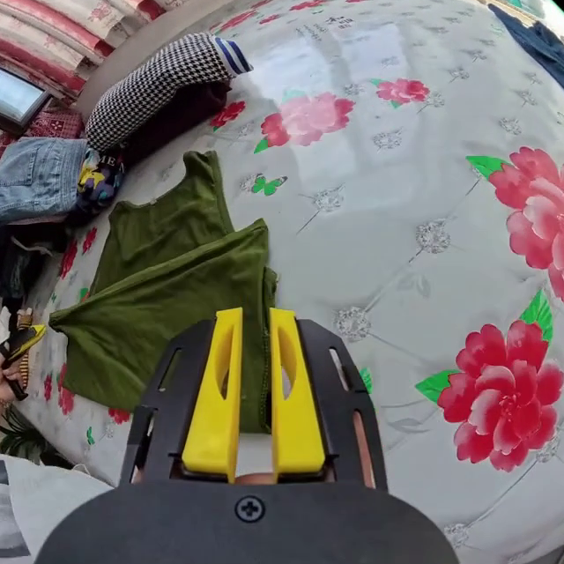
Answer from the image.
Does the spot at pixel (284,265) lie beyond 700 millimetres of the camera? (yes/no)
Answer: No.
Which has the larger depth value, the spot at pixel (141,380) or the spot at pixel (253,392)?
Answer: spot at pixel (141,380)
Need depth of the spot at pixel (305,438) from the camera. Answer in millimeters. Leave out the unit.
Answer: 61
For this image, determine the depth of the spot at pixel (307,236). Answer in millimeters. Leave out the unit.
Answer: 300
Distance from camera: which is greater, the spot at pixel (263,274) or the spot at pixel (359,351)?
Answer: spot at pixel (263,274)
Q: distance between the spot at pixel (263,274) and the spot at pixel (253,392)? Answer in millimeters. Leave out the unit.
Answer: 137
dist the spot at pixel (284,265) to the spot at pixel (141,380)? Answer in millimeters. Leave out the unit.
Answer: 283
